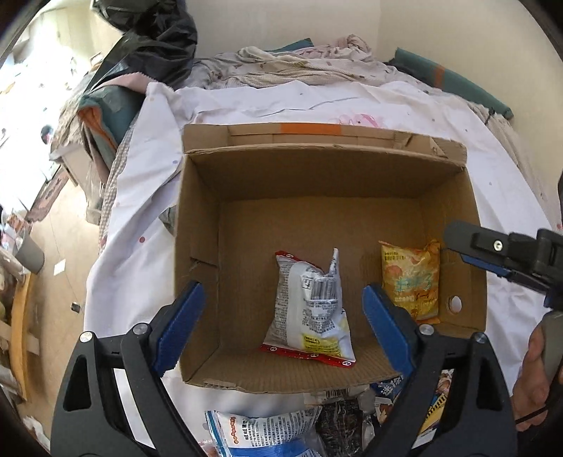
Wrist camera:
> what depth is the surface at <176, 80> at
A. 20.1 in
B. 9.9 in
A. 20.1 in
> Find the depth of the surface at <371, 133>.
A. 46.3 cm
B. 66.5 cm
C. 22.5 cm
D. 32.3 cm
D. 32.3 cm
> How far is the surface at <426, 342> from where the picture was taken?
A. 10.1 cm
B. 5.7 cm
B. 5.7 cm
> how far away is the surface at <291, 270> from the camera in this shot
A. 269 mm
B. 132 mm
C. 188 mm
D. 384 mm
C. 188 mm
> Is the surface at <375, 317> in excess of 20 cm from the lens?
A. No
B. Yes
A. No
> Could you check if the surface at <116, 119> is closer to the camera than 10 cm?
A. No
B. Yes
A. No
